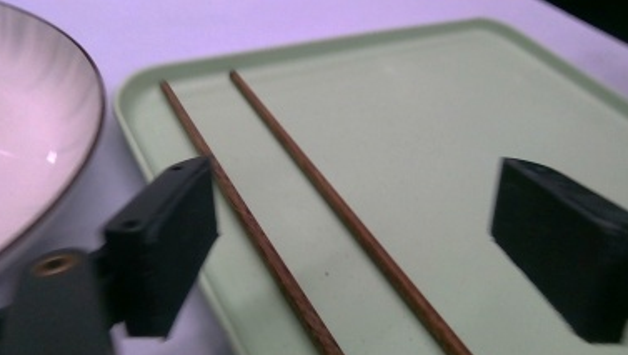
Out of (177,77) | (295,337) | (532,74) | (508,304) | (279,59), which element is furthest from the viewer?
(532,74)

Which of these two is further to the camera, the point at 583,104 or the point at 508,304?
the point at 583,104

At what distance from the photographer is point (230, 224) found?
0.154 meters

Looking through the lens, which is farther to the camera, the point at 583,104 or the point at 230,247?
the point at 583,104

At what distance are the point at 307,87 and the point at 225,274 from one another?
126 millimetres

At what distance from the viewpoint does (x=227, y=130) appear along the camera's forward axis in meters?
0.188

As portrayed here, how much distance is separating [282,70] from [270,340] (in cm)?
15.8

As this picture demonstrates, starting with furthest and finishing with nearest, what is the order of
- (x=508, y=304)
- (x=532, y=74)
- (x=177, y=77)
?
(x=532, y=74), (x=177, y=77), (x=508, y=304)

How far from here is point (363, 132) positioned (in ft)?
0.671

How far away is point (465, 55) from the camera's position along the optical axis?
29.3cm

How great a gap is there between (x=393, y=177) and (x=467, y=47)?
0.183m

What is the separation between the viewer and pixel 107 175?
0.531ft

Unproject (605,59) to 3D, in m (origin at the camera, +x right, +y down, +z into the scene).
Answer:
(0.305, -0.124, 0.369)

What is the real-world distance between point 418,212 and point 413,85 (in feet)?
0.349

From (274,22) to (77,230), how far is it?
0.192 metres

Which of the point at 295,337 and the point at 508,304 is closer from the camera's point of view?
the point at 295,337

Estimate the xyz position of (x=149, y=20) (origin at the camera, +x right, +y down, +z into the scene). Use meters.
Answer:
(-0.107, -0.102, 0.233)

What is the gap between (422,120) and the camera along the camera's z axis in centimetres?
22.2

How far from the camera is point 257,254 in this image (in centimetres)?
14.7

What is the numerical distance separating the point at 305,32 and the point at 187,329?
8.51 inches

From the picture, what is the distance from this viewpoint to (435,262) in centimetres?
16.1

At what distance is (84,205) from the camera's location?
0.151 meters

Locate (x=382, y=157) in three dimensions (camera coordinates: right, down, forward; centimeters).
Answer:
(3.7, -1.1, 19.5)
